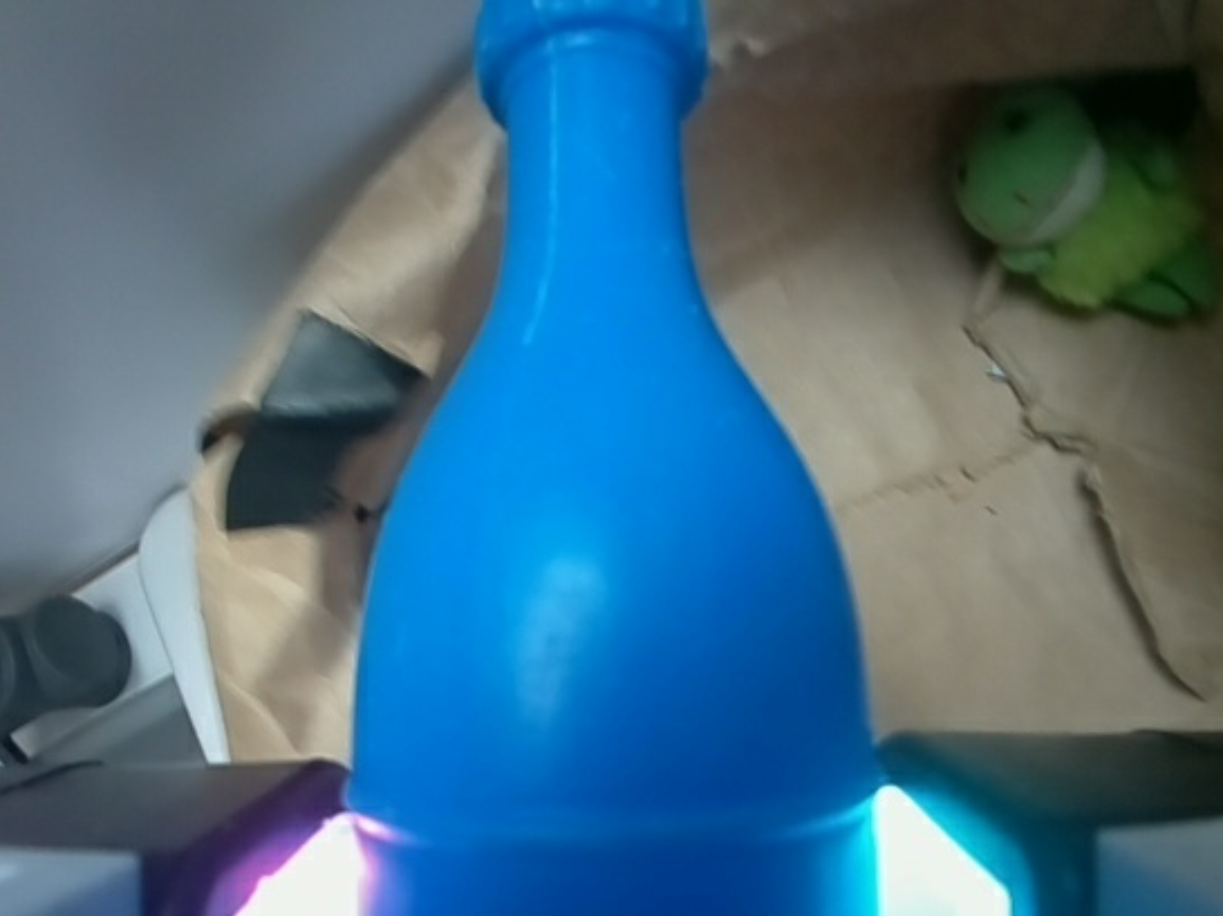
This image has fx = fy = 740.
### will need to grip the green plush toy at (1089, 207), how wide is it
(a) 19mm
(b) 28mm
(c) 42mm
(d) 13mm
(c)

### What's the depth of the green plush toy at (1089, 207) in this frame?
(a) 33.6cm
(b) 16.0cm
(b)

